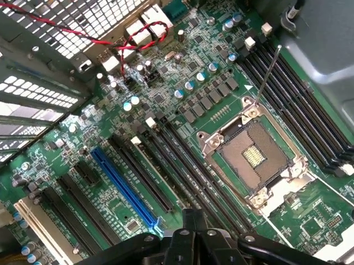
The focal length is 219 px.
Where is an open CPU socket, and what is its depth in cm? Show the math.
Position in the image: (255, 156)
Edges: (223, 181), (285, 132)
Apparent span = sqrt((285 - 223)^2 + (181 - 132)^2) = 79 px
Real span ≈ 7.8 cm
Distance = focal length * real span / apparent span = 219 * 7.8 / 79 = 21.6 cm
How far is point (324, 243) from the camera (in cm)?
21.3
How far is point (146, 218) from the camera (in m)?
0.20
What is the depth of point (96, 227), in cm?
20.7
